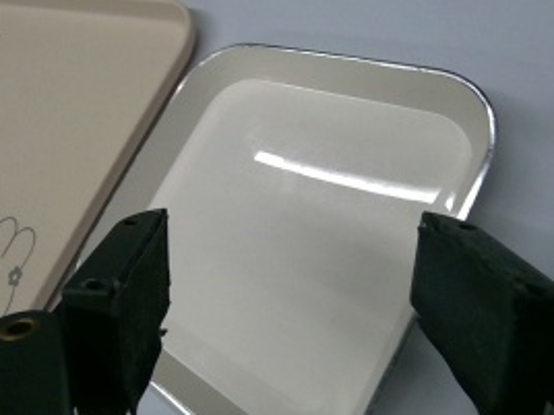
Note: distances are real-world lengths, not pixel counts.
The distance separating pixel (255,195) and pixel (195,147) is roughly 0.05 m.
The image puts pixel (474,197) at a depth of 0.15 m.
The distance separating pixel (443,5) and pixel (311,368) is roughly 0.16 m.
Of pixel (255,195) and pixel (13,283), the more remote from the camera is pixel (13,283).
The distance between the camera and pixel (443,5) comes out to 0.20 m.
The nearer to the camera, of pixel (94,300) and pixel (195,147), is pixel (94,300).
Measured from the camera, pixel (311,368) is 0.16 m away.
